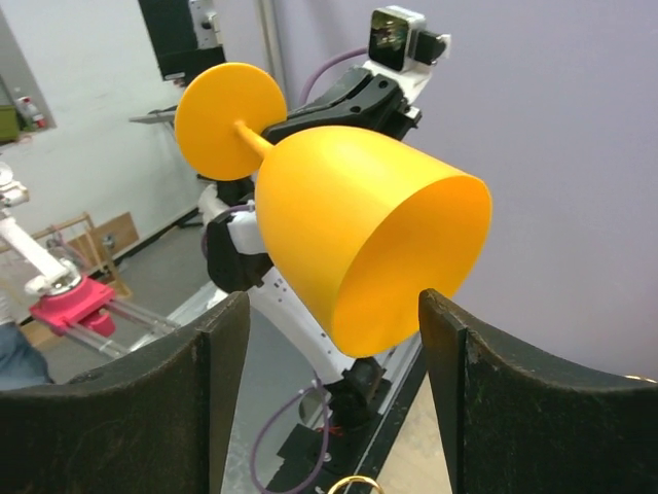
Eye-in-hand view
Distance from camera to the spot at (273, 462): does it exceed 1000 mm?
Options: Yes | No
No
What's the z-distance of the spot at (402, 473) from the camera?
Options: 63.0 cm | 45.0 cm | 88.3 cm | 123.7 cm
63.0 cm
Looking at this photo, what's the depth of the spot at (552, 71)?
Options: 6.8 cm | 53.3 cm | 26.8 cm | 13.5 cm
53.3 cm
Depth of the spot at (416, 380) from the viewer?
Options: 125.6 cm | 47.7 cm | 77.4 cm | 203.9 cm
77.4 cm
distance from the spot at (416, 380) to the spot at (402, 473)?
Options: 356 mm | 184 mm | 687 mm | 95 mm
184 mm
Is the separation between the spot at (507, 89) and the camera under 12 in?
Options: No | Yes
No
